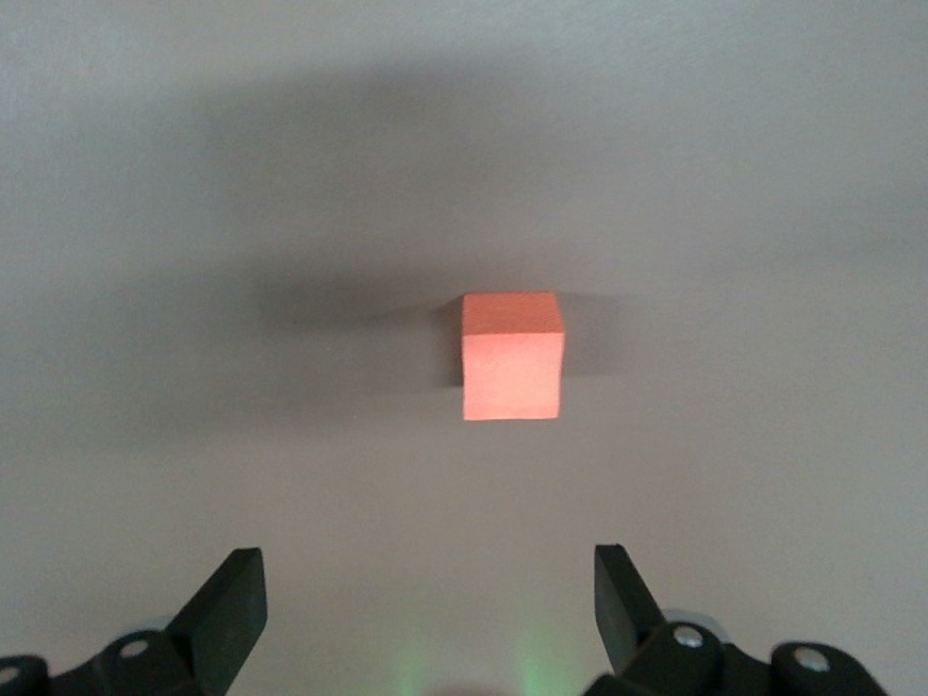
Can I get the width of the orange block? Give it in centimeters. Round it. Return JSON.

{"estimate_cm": 6}

